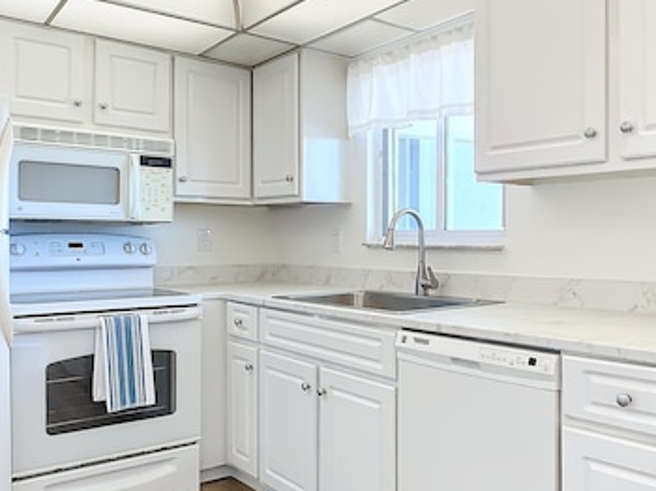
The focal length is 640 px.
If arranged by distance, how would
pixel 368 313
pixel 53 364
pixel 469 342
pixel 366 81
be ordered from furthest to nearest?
pixel 366 81, pixel 53 364, pixel 368 313, pixel 469 342

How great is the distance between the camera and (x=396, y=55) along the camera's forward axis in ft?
10.1

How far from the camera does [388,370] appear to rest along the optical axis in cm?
212

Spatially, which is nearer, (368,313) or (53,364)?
(368,313)

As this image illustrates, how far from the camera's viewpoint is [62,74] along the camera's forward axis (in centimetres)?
305

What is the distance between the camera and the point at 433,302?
2.66 metres

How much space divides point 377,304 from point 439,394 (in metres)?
1.20

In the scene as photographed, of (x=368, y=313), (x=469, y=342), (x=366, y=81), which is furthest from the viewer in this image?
(x=366, y=81)

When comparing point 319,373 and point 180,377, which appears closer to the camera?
point 319,373

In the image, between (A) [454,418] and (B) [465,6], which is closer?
(A) [454,418]

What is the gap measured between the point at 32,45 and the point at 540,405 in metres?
2.63

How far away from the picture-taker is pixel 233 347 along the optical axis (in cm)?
306

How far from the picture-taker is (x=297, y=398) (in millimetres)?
2587

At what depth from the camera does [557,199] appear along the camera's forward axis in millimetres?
2350

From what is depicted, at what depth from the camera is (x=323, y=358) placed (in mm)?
2434

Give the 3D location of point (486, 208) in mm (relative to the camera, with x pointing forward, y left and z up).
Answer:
(2717, -687, 158)

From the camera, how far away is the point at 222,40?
125 inches

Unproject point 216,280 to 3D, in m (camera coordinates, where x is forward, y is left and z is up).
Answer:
(3.78, 0.62, -0.20)

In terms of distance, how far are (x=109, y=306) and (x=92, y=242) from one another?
59cm

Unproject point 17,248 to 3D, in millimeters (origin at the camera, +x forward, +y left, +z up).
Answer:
(2985, 1349, -9)

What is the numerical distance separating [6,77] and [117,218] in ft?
2.45

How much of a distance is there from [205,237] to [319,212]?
2.18ft

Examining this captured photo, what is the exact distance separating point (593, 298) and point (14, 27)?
2.66 meters
